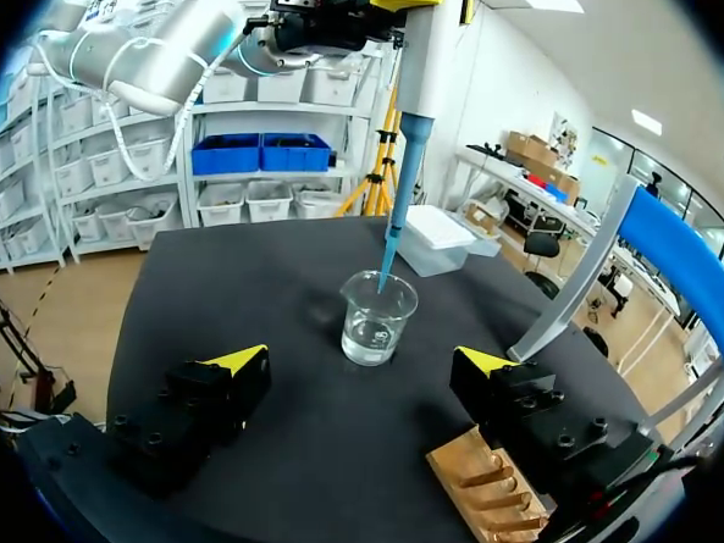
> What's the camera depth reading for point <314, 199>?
Around 67.9 in
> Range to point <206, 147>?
Around 54.4 in
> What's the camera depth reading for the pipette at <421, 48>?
Around 3.9 in
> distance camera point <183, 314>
Around 10.1 in
